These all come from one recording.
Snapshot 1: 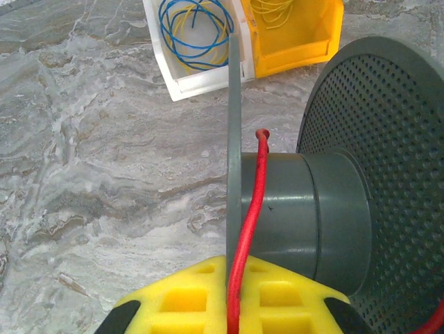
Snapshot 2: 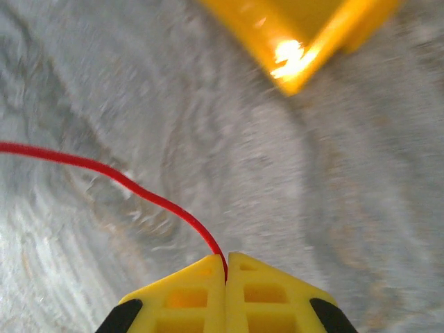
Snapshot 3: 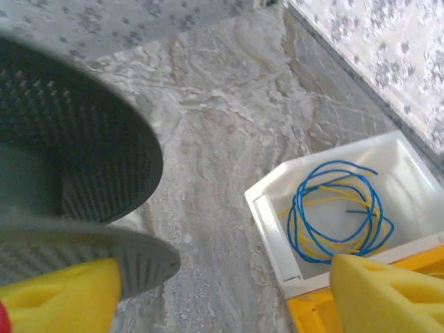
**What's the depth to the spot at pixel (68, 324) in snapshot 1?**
Approximately 37.4 cm.

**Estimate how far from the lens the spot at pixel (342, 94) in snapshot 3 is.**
Approximately 42.7 cm.

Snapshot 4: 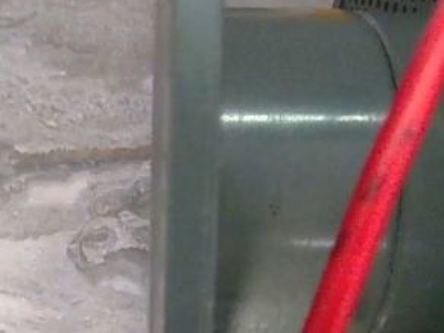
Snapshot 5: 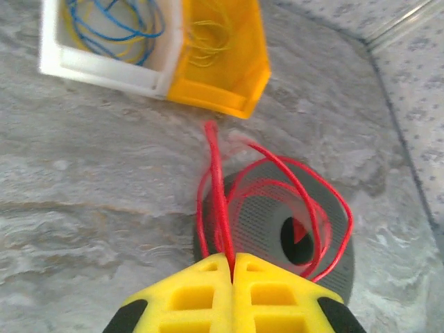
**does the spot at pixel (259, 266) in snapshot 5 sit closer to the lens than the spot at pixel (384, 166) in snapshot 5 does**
Yep.

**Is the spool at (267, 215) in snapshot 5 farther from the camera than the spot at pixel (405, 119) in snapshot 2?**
Yep.

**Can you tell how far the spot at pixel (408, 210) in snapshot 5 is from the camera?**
Approximately 60.8 cm.

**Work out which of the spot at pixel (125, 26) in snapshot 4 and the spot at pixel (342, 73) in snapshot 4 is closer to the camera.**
The spot at pixel (342, 73) in snapshot 4.

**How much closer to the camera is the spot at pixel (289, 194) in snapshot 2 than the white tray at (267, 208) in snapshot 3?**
10.8 cm.

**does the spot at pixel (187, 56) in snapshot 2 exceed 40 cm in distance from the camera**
Nope.

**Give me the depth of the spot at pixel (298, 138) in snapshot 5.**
Approximately 46.7 cm.

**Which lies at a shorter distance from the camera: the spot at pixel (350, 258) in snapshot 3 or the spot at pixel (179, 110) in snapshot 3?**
The spot at pixel (350, 258) in snapshot 3.

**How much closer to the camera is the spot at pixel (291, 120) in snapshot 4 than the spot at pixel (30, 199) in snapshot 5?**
13.1 cm.

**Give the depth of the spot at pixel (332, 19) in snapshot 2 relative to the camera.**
Approximately 12.8 cm.

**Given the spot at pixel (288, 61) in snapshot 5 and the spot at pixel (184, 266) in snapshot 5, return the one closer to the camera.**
The spot at pixel (184, 266) in snapshot 5.

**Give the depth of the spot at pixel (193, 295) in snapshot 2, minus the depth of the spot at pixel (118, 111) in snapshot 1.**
-33.9 cm.

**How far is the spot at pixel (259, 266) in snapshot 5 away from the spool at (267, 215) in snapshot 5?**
Approximately 21.4 cm.

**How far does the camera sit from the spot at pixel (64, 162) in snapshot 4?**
Approximately 33.2 cm.

